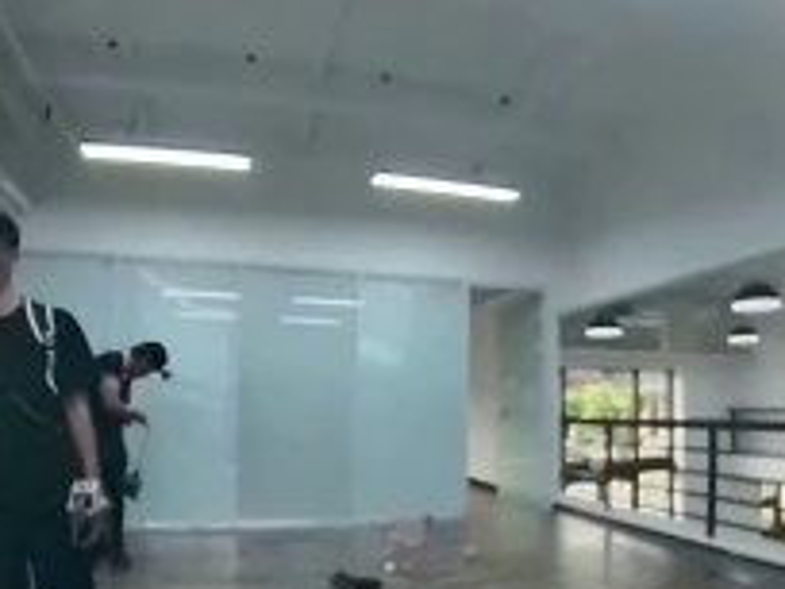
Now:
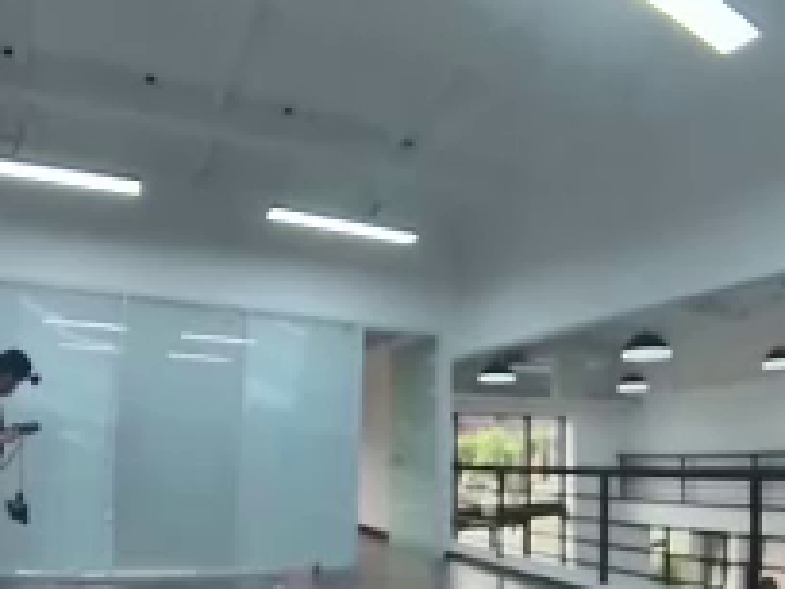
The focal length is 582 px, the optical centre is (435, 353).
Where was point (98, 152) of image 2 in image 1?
[207, 131]
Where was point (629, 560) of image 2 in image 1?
[738, 514]
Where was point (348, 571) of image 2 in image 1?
[459, 522]
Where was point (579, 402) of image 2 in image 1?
[688, 355]
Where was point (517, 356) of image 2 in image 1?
[624, 309]
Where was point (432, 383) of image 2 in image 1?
[539, 338]
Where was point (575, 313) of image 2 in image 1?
[682, 265]
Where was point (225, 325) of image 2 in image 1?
[335, 288]
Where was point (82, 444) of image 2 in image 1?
[204, 405]
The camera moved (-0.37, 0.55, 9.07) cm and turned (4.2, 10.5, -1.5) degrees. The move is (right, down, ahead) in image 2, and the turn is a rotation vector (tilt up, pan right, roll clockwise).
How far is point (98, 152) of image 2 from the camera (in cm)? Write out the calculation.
In image 1: (207, 131)
Lens distortion: too large to triangulate
Estimated depth ~ 412.3 cm
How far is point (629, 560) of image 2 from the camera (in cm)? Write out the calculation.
In image 1: (738, 514)
Lens distortion: too large to triangulate
Estimated depth ~ 428.0 cm
